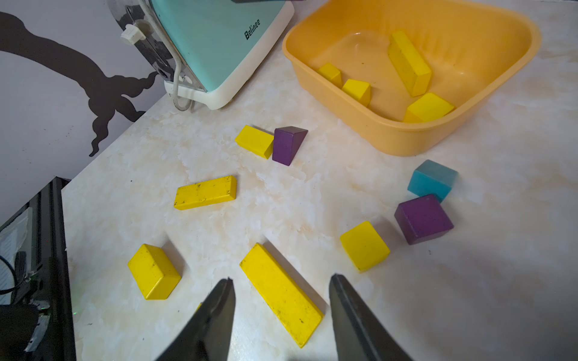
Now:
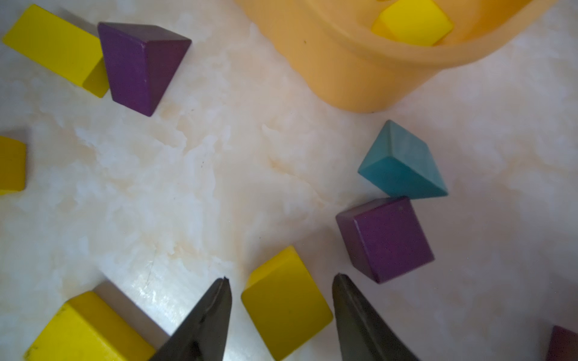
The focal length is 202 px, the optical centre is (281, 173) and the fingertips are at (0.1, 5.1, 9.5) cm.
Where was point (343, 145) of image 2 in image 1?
[396, 174]
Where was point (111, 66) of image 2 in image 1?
[275, 145]
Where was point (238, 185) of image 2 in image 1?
[333, 197]
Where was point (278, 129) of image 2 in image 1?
[355, 168]
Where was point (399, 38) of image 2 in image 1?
[421, 117]
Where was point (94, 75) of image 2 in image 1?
[267, 149]
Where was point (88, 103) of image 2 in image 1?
[261, 161]
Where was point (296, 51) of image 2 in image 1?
[363, 129]
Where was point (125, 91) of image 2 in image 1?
[279, 155]
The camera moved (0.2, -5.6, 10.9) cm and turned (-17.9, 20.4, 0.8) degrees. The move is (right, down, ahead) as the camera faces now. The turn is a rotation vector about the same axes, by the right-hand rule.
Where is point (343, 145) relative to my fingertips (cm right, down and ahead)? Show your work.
Match in image 1: (396, 174)
Lens distortion: small
With the camera's turn undone = (396, 174) rotated by (17.9, -20.4, -0.8) degrees = (316, 111)
Shift in y = 111 - 145 = -34 px
Pixels from centre = 111 - 173 = -62 px
Depth = (focal length · move down - pixels from centre · move ahead) / shift = (202 · (-5.6) - (-62) · 10.9) / (-34) = (-1131.2 - (-675.8)) / (-34) = -455.4 / (-34) = 13.4 cm
Right of the camera = (x - centre x) · depth / focal length = (343 - 281) · 13.4 / 202 = 4.1 cm
Down from the camera = (y - centre y) · depth / focal length = (145 - 173) · 13.4 / 202 = -1.9 cm
Offset = (right, down, depth) - fingertips = (4.1, -1.9, 13.4) - (0.1, 5.1, 9.5) = (4.0, -7.0, 3.9) cm
Is that point where the fingertips would close? no
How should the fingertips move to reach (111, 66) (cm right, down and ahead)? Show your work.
Match in image 1: (275, 145)
Lens distortion: small
With the camera's turn undone = (275, 145) rotated by (17.9, -20.4, -0.8) degrees = (192, 70)
Shift in x = 192 - 111 = 81 px
Pixels from centre = 192 - 281 = -89 px
Depth = (focal length · move right - pixels from centre · move ahead) / shift = (202 · 0.2 - (-89) · 10.9) / 81 = (40.4 - (-970.1)) / 81 = 1010.5 / 81 = 12.5 cm
Right of the camera ≈ -10.5 cm
Down from the camera ≈ -6.1 cm
Offset = (right, down, depth) - fingertips = (-10.5, -6.1, 12.5) - (0.1, 5.1, 9.5) = (-10.6, -11.2, 3.0) cm
Is that point where the fingertips would close? no
